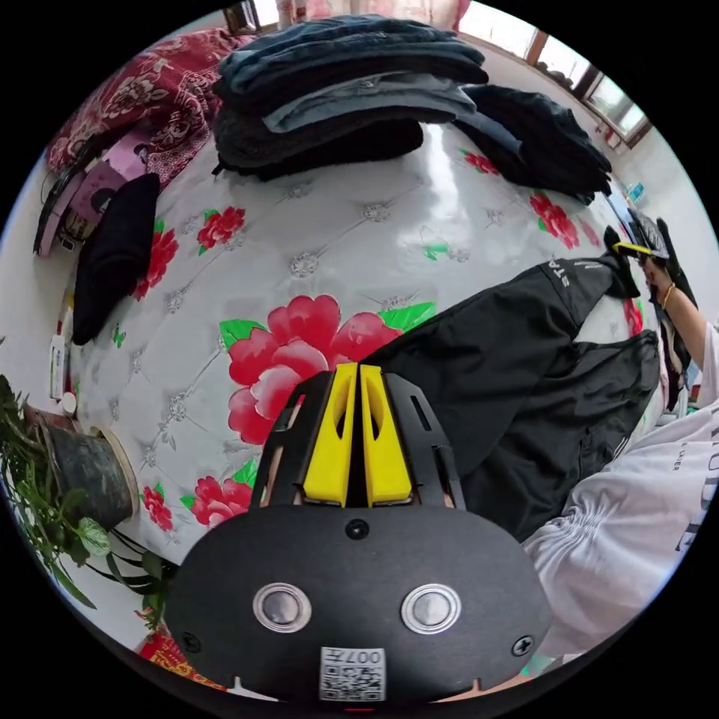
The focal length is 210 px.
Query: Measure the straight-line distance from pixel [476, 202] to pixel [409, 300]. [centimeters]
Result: 24.1
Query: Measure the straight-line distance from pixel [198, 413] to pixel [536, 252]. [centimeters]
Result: 57.8
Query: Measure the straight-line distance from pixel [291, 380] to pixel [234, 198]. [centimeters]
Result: 32.9
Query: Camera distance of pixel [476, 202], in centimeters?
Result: 25.8
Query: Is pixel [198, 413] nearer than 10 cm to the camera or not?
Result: no
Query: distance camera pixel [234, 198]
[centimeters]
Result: 24.8
